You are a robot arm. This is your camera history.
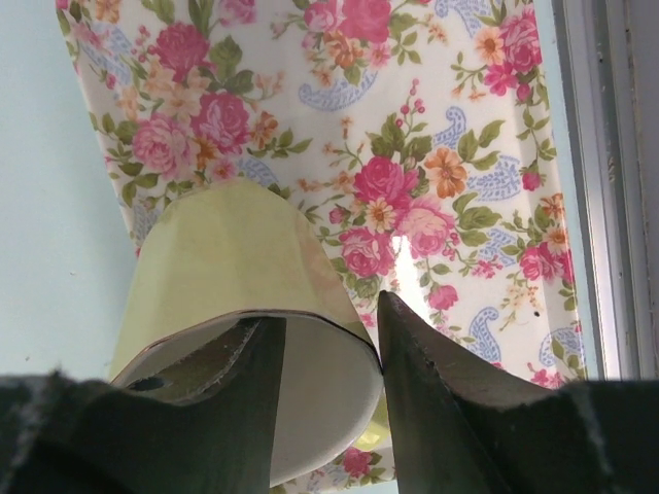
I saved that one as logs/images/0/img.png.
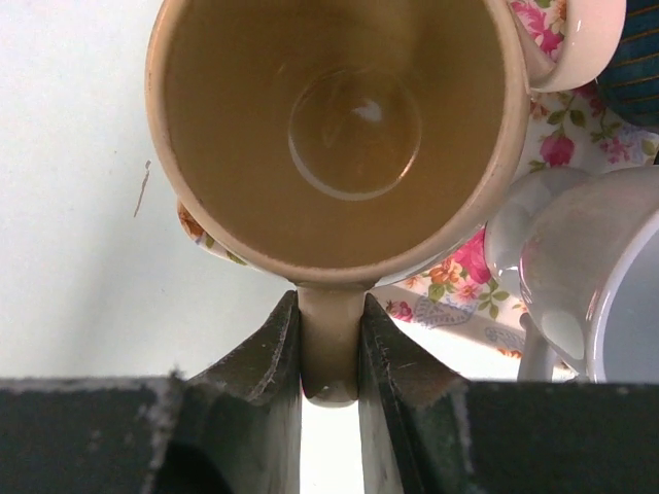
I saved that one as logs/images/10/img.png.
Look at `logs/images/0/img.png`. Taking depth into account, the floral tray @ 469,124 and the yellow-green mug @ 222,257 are 0.145 m apart.
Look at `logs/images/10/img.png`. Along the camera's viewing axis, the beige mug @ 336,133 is 0.142 m out.
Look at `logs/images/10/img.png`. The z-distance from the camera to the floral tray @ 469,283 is 0.209 m.
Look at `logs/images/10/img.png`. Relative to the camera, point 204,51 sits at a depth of 0.109 m.
